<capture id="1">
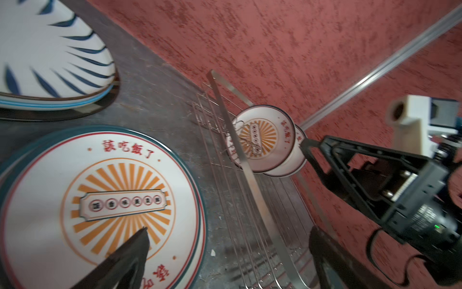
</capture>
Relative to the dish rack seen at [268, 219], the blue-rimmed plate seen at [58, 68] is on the left in the image.
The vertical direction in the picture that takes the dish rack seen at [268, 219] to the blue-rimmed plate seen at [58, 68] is up.
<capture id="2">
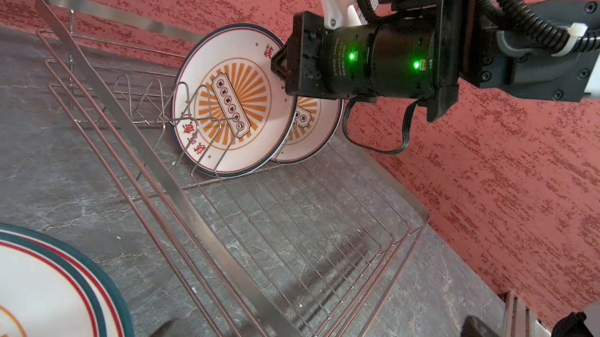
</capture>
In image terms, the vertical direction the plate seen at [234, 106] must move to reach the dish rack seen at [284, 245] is down.
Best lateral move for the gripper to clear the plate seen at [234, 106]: right.
